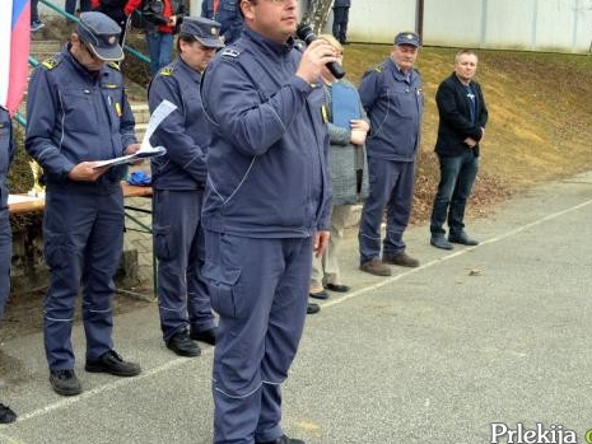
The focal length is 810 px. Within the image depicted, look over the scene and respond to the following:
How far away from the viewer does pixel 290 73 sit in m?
3.32

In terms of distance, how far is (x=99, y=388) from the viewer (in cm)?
442

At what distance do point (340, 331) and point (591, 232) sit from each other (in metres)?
4.63

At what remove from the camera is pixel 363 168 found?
246 inches

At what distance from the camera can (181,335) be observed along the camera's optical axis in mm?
5042

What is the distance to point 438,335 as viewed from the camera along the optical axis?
17.8 feet

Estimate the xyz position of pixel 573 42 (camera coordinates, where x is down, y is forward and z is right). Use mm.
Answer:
(-7081, 32083, 10938)

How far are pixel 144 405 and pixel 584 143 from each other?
14.9 metres

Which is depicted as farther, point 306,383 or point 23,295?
point 23,295

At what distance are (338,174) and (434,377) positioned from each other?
1882 millimetres

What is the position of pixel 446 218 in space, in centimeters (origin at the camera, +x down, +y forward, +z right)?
(-4, 863, 160)

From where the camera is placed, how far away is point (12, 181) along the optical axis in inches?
259

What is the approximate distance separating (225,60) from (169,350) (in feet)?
7.99

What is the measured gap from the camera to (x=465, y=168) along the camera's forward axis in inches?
318

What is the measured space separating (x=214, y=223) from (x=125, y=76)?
828 centimetres

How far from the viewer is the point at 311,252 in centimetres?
348

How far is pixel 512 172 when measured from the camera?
522 inches

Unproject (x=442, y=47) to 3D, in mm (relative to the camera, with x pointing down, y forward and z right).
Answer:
(-5005, 23228, 4198)

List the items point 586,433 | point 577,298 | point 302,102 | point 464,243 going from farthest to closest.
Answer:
point 464,243 > point 577,298 > point 586,433 > point 302,102

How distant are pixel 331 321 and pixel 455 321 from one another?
88 cm

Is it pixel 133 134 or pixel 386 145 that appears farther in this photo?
pixel 386 145

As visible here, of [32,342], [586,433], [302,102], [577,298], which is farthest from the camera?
[577,298]

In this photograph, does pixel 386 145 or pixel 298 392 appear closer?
pixel 298 392
